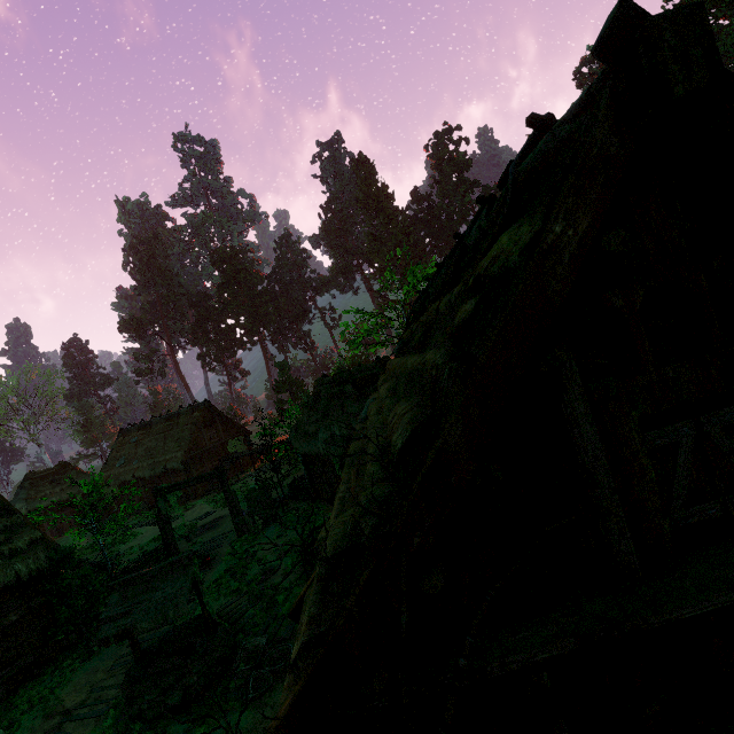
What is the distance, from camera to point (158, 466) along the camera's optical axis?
3209 cm

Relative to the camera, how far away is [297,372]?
7694 cm

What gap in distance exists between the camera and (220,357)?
6044cm

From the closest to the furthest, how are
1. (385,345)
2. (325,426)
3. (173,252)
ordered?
(325,426)
(385,345)
(173,252)

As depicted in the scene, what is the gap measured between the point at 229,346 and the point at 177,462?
121 ft

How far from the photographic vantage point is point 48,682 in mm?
10844

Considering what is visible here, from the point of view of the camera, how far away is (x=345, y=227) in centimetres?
6203

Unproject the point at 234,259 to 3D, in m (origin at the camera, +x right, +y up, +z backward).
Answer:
(-22.32, 18.07, -61.84)

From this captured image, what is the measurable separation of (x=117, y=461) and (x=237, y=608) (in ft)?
102

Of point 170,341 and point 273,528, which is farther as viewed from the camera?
point 170,341

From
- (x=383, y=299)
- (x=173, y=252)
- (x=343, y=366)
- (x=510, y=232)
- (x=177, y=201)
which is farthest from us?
(x=177, y=201)

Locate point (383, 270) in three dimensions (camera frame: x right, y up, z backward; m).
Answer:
(2.69, 15.68, -59.38)

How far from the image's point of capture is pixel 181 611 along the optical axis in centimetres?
853

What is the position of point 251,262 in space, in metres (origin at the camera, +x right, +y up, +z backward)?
(-19.84, 18.06, -63.16)

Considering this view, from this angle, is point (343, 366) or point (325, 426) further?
point (343, 366)

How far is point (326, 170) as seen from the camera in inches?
2672

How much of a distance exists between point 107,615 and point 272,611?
168 inches

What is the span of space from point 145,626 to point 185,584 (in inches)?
41.9

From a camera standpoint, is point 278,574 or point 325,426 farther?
point 325,426

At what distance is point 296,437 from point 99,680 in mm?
10968

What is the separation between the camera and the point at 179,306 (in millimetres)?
64062

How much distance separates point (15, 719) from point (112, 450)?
3258cm

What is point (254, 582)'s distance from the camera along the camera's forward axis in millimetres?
13258
